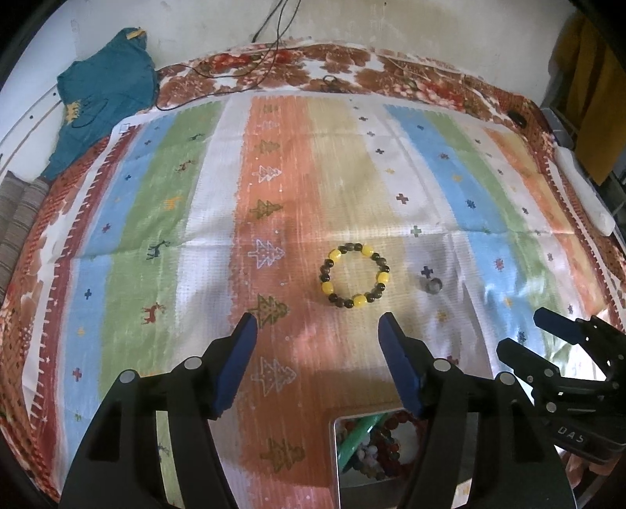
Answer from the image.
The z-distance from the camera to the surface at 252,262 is 26.6 cm.
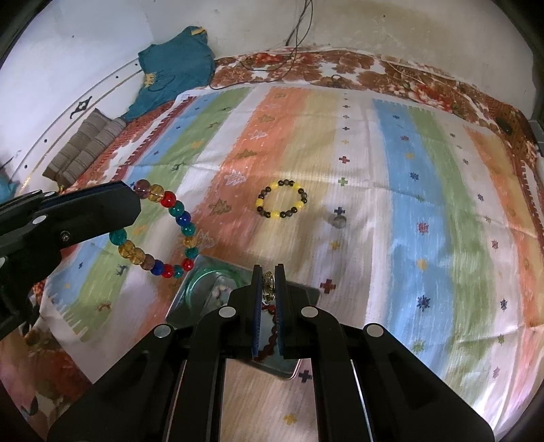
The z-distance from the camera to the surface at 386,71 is 54.5 cm.
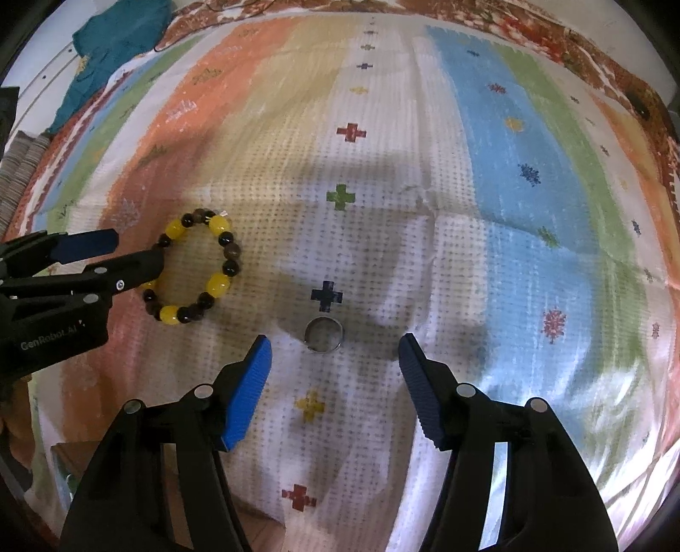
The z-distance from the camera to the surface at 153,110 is 20.6 cm.
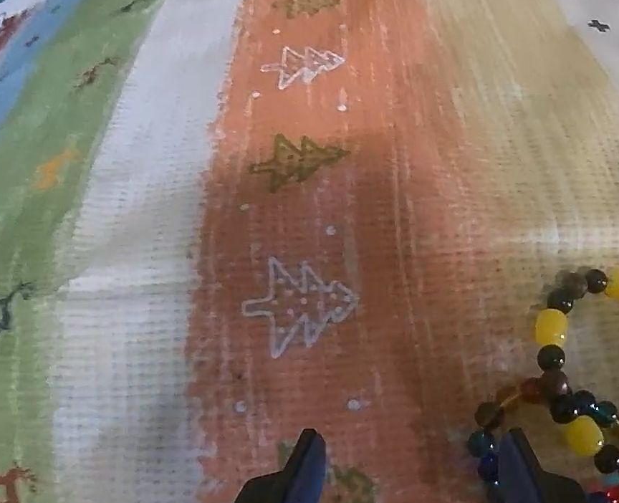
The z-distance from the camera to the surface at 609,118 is 17.9 cm.
